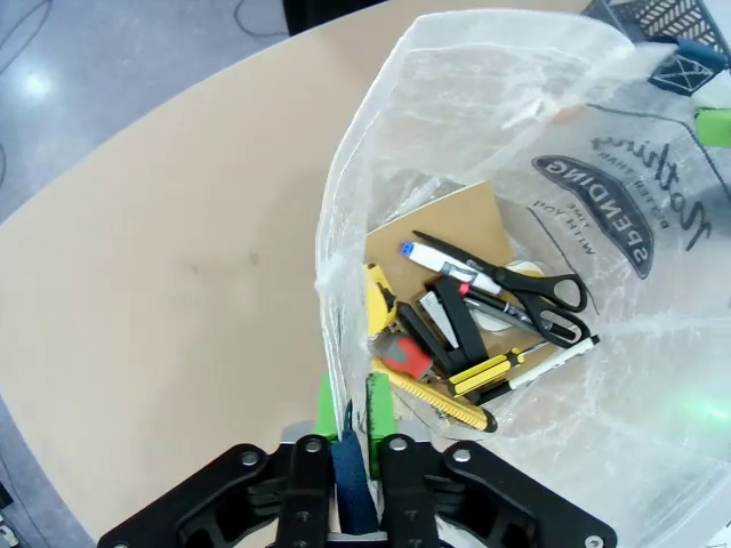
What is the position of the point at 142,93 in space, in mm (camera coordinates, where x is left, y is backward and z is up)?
(800, -1230, 670)

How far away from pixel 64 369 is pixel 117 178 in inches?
8.45

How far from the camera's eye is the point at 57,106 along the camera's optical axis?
3.909ft

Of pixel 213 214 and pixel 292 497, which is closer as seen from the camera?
pixel 292 497

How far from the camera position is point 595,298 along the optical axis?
0.294 meters

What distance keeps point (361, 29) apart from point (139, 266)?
1.108 ft

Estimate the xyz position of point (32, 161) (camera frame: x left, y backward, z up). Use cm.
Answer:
(129.5, -119.0, 46.0)

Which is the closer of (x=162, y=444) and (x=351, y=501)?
(x=351, y=501)

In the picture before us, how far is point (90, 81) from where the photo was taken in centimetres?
120.3

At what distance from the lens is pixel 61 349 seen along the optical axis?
35.9 centimetres

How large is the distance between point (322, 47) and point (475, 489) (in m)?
0.422

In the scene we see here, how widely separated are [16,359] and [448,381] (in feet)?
1.539

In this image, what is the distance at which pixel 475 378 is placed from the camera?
0.884 ft

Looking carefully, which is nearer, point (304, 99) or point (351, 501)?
point (351, 501)

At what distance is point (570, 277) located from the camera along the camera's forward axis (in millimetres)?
291

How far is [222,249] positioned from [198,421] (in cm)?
17.6

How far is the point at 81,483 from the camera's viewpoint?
363 millimetres

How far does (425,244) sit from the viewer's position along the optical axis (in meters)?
0.271

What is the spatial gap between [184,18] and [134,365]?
144.1 cm

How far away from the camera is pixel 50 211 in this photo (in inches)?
13.95

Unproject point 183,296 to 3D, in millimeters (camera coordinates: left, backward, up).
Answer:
(177, -375, -16)
